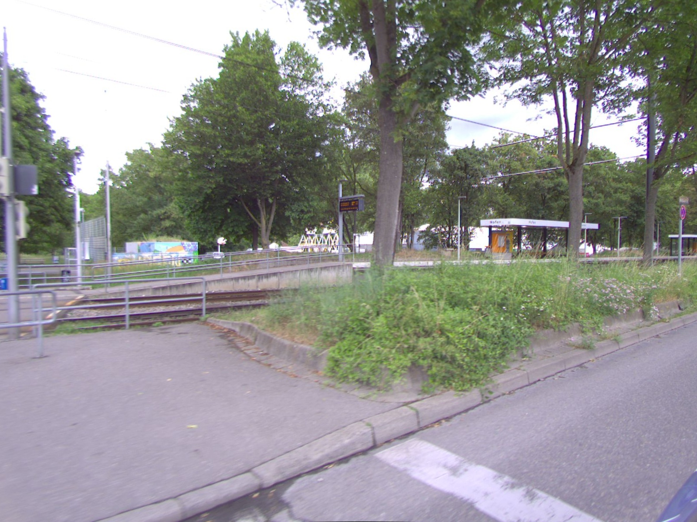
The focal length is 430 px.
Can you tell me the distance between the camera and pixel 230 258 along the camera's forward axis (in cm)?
2151

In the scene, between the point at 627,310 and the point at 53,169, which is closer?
the point at 627,310

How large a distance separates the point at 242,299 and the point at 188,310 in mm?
3068

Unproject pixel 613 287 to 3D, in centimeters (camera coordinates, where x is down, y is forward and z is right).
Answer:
(51, 852, 531)

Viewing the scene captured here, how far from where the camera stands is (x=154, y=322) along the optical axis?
9.95 m

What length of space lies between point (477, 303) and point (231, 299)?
1063 cm

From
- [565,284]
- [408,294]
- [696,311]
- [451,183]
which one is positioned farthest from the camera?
[451,183]

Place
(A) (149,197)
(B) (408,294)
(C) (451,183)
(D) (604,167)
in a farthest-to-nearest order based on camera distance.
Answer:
(A) (149,197) → (D) (604,167) → (C) (451,183) → (B) (408,294)

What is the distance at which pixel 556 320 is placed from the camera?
6.79 metres

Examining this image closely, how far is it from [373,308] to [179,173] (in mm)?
19401

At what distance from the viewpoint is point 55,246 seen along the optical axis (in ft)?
215

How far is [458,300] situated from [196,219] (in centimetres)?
1978

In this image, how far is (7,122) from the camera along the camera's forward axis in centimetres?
744

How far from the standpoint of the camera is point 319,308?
5.84m

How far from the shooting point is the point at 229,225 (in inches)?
911

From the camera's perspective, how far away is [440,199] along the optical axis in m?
35.7

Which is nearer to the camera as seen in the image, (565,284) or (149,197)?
(565,284)

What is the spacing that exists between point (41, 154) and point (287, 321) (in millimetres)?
27610

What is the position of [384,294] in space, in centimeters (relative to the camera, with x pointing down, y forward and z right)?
(40, 533, 45)

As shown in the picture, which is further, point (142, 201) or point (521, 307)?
point (142, 201)

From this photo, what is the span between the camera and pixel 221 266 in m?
17.2

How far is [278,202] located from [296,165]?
256 cm

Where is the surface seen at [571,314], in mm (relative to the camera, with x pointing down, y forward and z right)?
(850, 7010, 3672)
